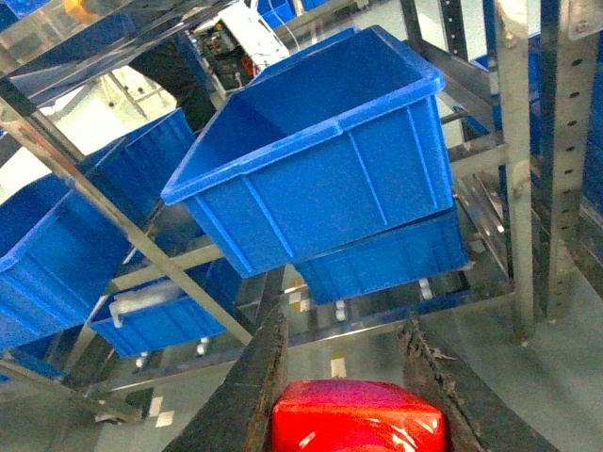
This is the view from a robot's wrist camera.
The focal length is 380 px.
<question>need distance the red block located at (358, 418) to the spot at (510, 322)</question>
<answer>114.3 cm</answer>
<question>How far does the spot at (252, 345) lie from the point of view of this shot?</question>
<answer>7.9 cm</answer>
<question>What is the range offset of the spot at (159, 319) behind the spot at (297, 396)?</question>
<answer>99.7 cm</answer>
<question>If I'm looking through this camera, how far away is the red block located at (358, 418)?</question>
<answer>6.8 cm</answer>
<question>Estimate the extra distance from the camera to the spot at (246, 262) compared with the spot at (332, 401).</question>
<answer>45.1 cm</answer>
